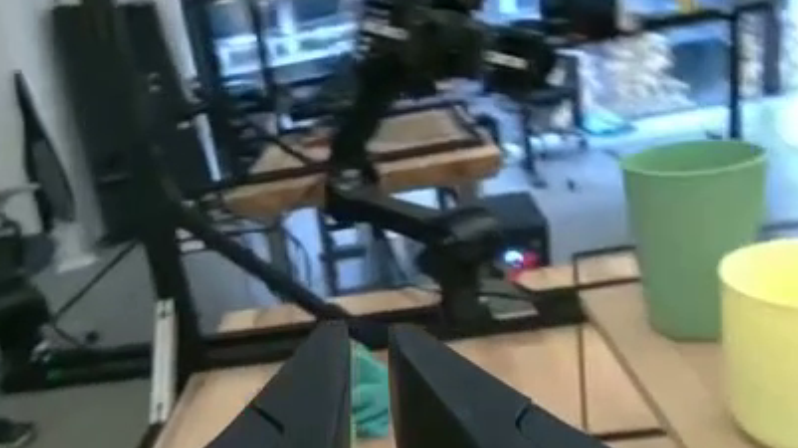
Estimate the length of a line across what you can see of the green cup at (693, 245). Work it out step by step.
True size ≈ 13.5 cm
Opposite edges: (693, 142), (693, 339)
Apparent size = 339 - 142 = 197 px
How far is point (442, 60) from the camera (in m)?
0.66
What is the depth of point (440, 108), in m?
2.47
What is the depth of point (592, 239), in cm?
304.5
